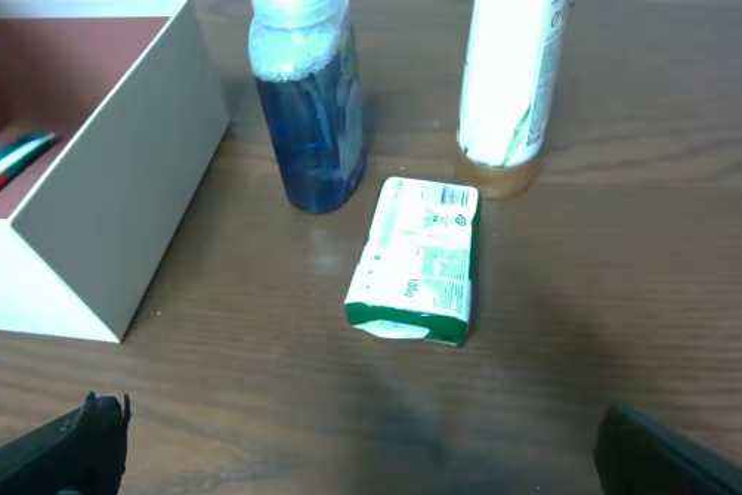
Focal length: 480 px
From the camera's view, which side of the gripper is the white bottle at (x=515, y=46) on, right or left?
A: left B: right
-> B: right
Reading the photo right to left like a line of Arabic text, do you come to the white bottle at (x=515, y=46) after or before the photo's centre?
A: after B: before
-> B: before
